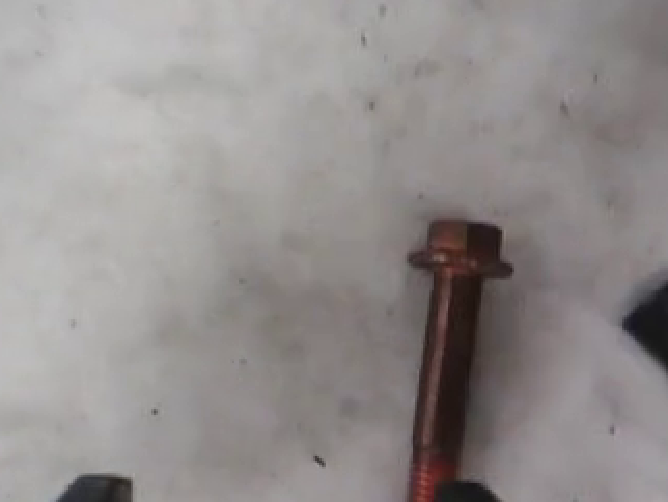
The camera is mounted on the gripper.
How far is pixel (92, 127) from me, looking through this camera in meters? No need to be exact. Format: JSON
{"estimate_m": 0.21}
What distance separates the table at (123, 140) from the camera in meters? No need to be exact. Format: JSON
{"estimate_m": 0.21}
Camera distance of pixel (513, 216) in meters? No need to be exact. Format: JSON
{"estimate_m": 0.20}
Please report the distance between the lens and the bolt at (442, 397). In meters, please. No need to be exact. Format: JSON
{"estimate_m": 0.18}
